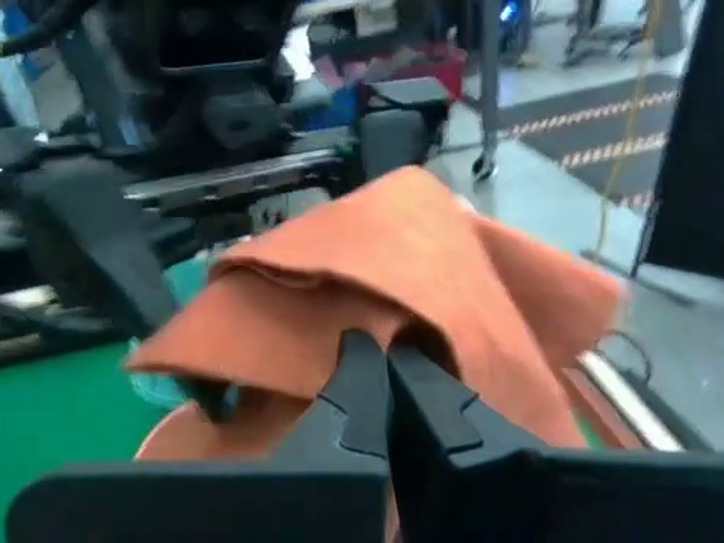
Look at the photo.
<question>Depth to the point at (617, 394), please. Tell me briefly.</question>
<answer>42.3 cm from the camera.</answer>
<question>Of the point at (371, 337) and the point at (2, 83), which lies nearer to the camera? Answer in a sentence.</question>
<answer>The closer one is the point at (371, 337).</answer>
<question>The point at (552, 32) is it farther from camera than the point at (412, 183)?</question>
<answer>Yep</answer>
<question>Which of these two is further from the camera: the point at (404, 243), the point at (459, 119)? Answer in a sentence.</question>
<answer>That would be the point at (459, 119).</answer>
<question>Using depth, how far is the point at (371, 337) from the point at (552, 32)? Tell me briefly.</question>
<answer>Close to 543.3 cm.</answer>
